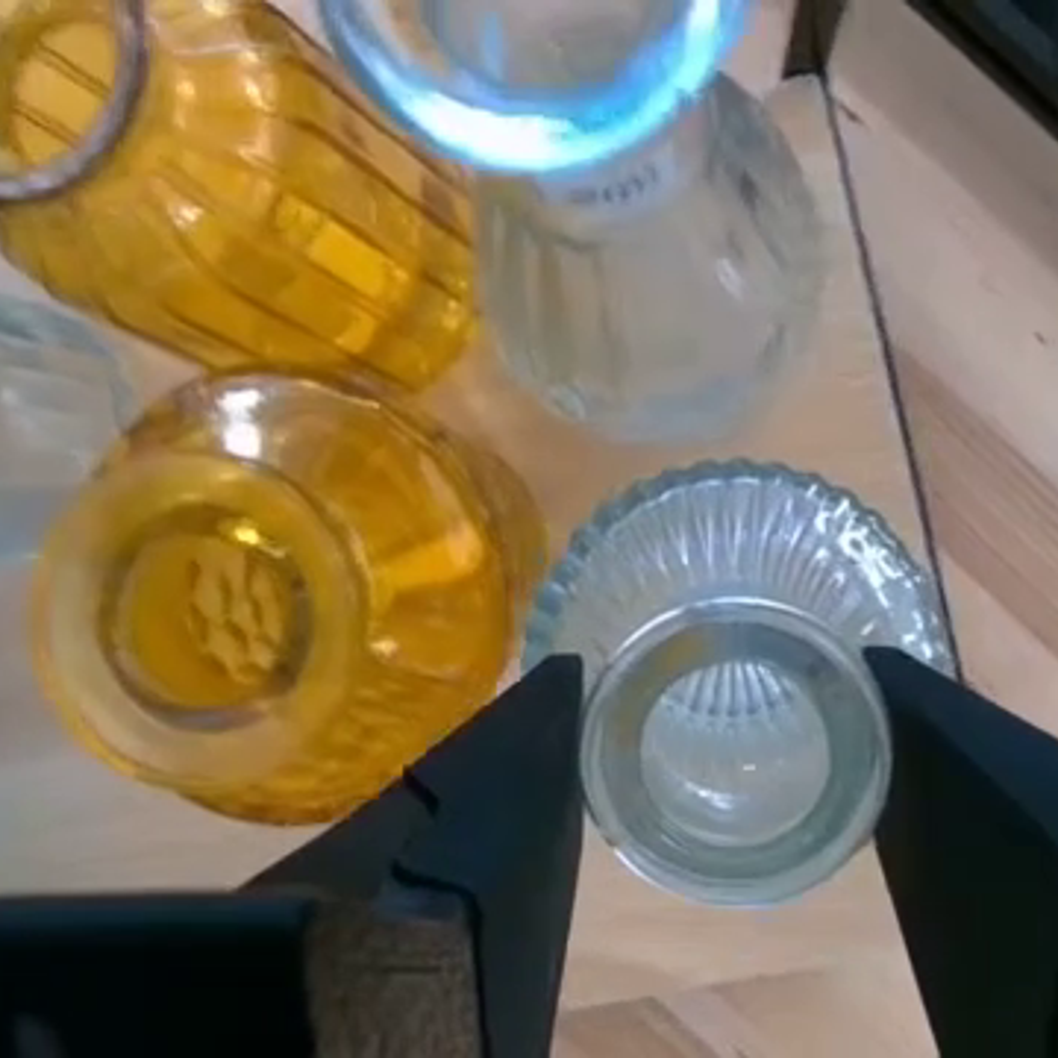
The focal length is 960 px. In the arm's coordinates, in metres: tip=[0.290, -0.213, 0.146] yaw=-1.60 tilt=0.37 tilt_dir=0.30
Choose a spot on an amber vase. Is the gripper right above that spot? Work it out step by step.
Amber vase: at (248, 615)
Where the gripper would land: (726, 693)
Gap right in the image ~ -0.062 m
Gap up in the image ~ 0.006 m
Image right, in the arm's axes = (cos(yaw), sin(yaw)) = (cos(-1.60), sin(-1.60)) = (-0.029, -1.000)
Image up, in the arm's axes = (-sin(yaw), cos(yaw)) = (1.000, -0.029)
Move = gap right * image right + gap up * image up = -0.062 * (-0.029, -1.000) + 0.006 * (1.000, -0.029) = (0.008, 0.062) m
Goal = tip + move = (0.290, -0.213) + (0.008, 0.062) = (0.298, -0.151) m
Distance to move = sqrt(0.008**2 + 0.062**2) = 0.063 m
Lined up (within 0.02 m)? 0.063 >= 0.02, so no
